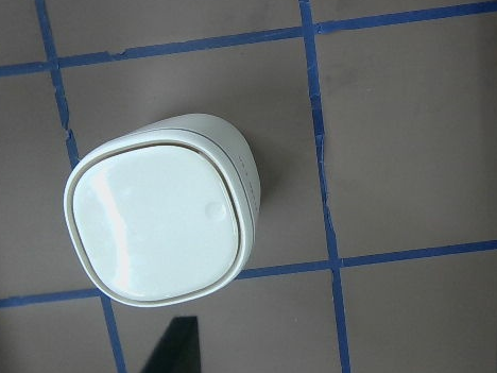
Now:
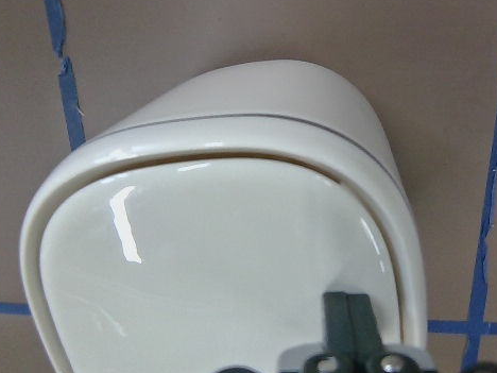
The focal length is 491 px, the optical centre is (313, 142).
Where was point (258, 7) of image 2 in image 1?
[174, 88]
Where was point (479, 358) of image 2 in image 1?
[342, 285]
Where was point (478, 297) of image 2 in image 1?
[331, 242]
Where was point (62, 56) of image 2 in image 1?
[67, 129]
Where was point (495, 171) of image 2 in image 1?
[321, 162]
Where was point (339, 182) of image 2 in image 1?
[197, 152]
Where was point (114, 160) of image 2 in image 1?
[103, 154]
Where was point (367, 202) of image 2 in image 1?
[208, 158]
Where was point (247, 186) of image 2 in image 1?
[158, 157]
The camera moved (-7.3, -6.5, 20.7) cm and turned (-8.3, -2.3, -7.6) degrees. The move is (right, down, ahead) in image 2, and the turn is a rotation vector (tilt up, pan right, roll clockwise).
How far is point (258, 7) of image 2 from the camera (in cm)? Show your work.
Match in image 1: (174, 88)
Lens distortion: small
With the camera's turn undone = (174, 88) rotated by (8.3, 2.3, 7.6) degrees = (205, -2)
Disparity in x = 205 - 258 = -53 px
Pixels from centre = 205 - 313 = -108 px
Depth = (focal length * move right - pixels from centre * move ahead) / disparity = (491 * (-7.3) - (-108) * 20.7) / (-53) = (-3584.3 - (-2235.6)) / (-53) = -1348.7 / (-53) = 25.4 cm
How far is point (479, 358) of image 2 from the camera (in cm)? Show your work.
Match in image 1: (342, 285)
Lens distortion: small
With the camera's turn undone = (342, 285) rotated by (8.3, 2.3, 7.6) degrees = (347, 215)
Disparity in y = 215 - 358 = -143 px
Pixels from centre = 215 - 142 = 73 px
Depth = (focal length * move down - pixels from centre * move ahead) / disparity = (491 * (-6.5) - 73 * 20.7) / (-143) = (-3191.5 - 1511.1) / (-143) = -4702.6 / (-143) = 32.9 cm
